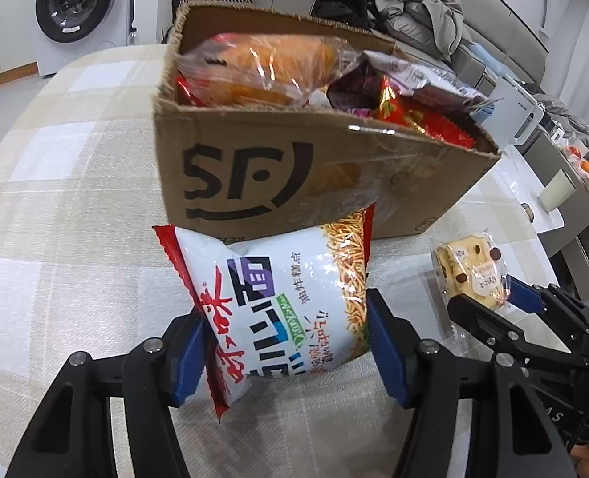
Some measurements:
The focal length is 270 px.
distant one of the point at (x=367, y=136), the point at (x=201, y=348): The point at (x=367, y=136)
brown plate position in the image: No brown plate in view
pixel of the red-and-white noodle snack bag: (x=282, y=298)
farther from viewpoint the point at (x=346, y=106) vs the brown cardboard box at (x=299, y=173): The point at (x=346, y=106)
